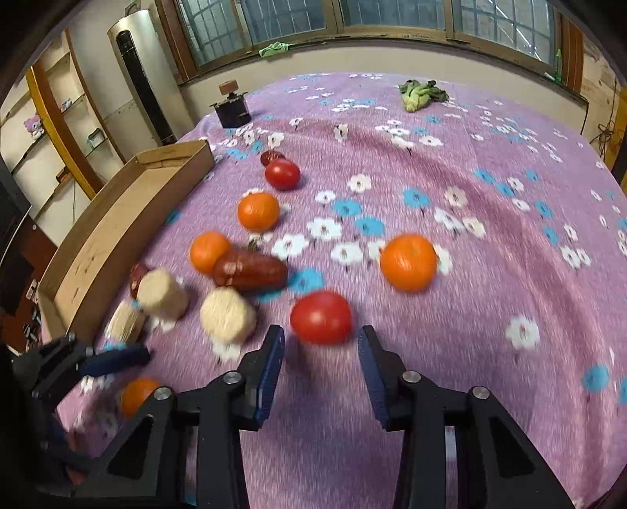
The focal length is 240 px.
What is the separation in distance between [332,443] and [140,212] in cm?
25.0

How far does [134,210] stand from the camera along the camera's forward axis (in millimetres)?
255

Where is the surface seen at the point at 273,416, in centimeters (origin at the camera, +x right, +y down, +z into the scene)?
(-2.4, 7.7, 10.9)

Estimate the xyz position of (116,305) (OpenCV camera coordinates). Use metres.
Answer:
(-0.199, 0.035, 0.172)

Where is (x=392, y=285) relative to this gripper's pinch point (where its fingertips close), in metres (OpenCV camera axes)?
(0.042, -0.027, 0.012)

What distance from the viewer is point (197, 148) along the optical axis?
262 mm

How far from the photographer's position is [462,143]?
22.3 centimetres

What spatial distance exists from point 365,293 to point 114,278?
0.23m

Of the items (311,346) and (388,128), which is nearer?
(311,346)

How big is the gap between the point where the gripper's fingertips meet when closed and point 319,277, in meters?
0.04

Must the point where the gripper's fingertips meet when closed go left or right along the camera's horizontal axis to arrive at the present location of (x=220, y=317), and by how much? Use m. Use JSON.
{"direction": "left", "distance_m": 0.056}

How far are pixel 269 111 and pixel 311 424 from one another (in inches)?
18.75

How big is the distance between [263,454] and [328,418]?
0.04 meters

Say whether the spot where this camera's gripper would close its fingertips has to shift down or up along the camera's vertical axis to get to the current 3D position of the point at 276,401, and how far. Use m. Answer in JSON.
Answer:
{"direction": "down", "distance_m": 0.034}

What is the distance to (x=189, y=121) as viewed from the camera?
58.35 inches

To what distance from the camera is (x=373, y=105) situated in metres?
0.32

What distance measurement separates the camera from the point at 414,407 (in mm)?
63

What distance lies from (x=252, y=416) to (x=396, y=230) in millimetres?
145

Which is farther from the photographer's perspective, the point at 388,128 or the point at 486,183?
the point at 388,128

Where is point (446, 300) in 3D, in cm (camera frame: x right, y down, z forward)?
(7.5, 1.8, 12.8)

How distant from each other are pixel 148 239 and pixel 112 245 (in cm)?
8.0

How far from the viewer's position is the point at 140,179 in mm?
312

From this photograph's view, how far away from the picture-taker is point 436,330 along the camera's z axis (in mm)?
120

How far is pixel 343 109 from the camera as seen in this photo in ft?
1.06

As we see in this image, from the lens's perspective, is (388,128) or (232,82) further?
(232,82)

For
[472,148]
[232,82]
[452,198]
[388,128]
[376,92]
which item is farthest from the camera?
[376,92]

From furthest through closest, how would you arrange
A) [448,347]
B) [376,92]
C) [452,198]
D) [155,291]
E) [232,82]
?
[376,92]
[232,82]
[452,198]
[155,291]
[448,347]
